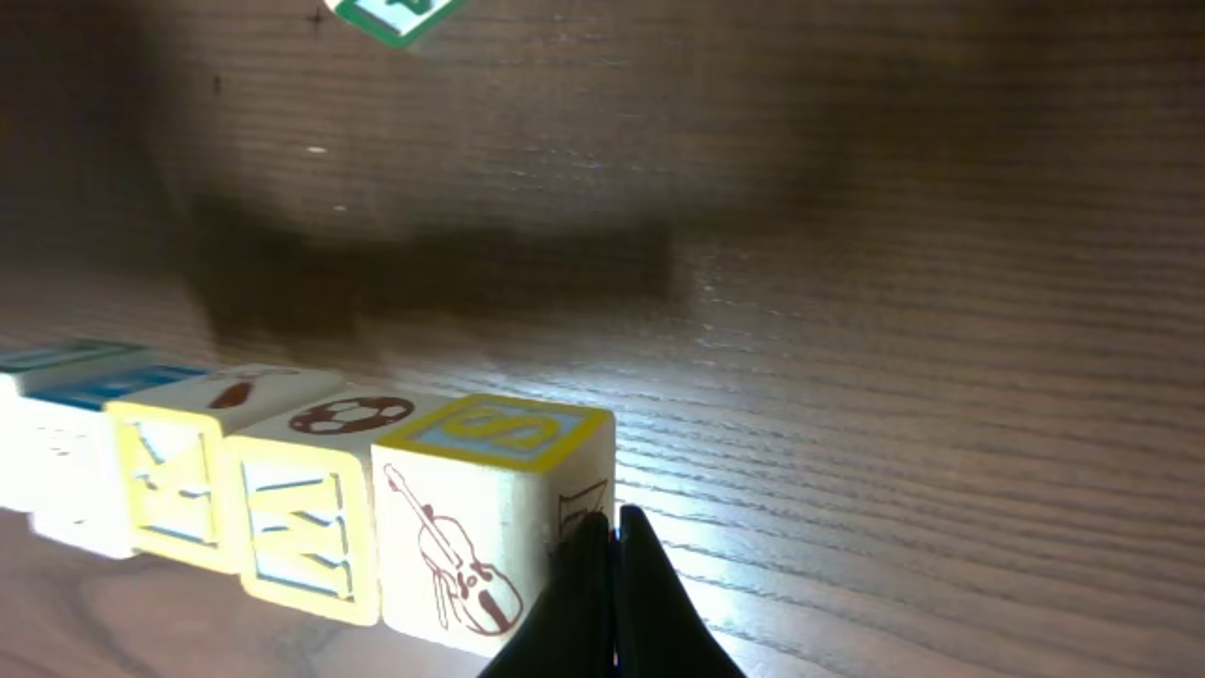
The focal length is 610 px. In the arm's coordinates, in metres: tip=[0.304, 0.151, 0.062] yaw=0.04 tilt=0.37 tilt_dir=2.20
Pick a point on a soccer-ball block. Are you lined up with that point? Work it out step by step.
Soccer-ball block: at (304, 452)
Spot straight below the gripper: (655, 434)
Offset right in the picture ≈ -0.046 m
Offset up in the picture ≈ 0.016 m (as if seen from straight overhead; perspective puts the point's pixel below the landing spot)
Picture right, in the arm's axes = (cos(yaw), sin(yaw)) = (cos(0.04), sin(0.04)) = (0.999, 0.040)
Picture up, in the arm's axes = (-sin(yaw), cos(yaw)) = (-0.040, 0.999)
Move = offset right × picture right + offset up × picture up = -0.046 × (0.999, 0.040) + 0.016 × (-0.040, 0.999) = (-0.047, 0.014) m
Goal = tip + move = (0.304, 0.151) + (-0.047, 0.014) = (0.257, 0.165) m
Length of the move = √((-0.047)² + 0.014²) = 0.049 m
Lined up (within 0.02 m)? 0.049 ≥ 0.02, so no
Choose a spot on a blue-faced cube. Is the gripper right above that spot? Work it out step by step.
Blue-faced cube: at (78, 511)
Spot straight below the gripper: (655, 434)
Offset right in the picture ≈ -0.111 m
Offset up in the picture ≈ -0.006 m
Picture right, in the arm's axes = (cos(yaw), sin(yaw)) = (cos(0.04), sin(0.04)) = (0.999, 0.040)
Picture up, in the arm's axes = (-sin(yaw), cos(yaw)) = (-0.040, 0.999)
Move = offset right × picture right + offset up × picture up = -0.111 × (0.999, 0.040) + (-0.006) × (-0.040, 0.999) = (-0.111, -0.010) m
Goal = tip + move = (0.304, 0.151) + (-0.111, -0.010) = (0.193, 0.141) m
Length of the move = √((-0.111)² + (-0.010)²) = 0.111 m
Lined up (within 0.02 m)? 0.111 ≥ 0.02, so no
